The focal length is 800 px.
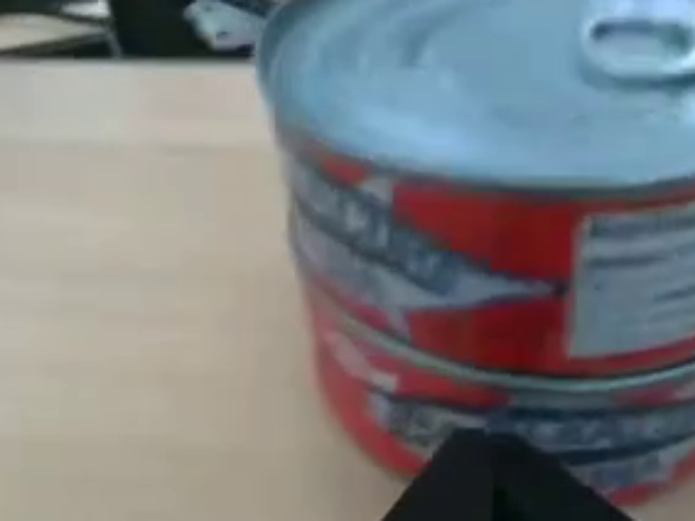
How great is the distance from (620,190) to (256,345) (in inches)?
3.47

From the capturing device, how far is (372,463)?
123 mm

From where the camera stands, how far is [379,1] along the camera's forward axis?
0.112 m

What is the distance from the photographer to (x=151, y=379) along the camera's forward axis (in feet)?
0.480

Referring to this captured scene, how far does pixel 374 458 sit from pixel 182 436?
3.3 cm

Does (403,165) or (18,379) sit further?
(18,379)

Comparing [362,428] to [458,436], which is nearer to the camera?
[458,436]

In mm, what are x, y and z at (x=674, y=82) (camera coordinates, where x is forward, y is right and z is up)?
(92, 38, 21)

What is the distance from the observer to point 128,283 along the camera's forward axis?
169 mm

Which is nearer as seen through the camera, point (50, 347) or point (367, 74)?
point (367, 74)

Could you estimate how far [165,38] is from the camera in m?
0.581

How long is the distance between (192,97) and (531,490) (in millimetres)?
181

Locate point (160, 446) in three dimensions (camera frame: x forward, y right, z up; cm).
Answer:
(13.3, -3.1, -3.1)

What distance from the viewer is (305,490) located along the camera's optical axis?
12.0 cm

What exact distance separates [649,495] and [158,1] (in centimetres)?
52.8

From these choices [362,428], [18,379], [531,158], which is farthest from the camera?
[18,379]

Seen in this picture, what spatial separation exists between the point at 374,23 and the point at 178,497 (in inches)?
2.95

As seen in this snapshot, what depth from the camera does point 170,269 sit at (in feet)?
0.565

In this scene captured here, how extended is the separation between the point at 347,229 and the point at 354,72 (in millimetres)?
20

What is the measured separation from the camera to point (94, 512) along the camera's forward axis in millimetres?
123

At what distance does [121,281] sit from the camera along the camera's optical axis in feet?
0.559

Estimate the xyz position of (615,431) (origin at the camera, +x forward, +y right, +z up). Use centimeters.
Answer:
(10.2, 3.6, -2.3)

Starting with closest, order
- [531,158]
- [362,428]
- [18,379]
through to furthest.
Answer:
[531,158] < [362,428] < [18,379]
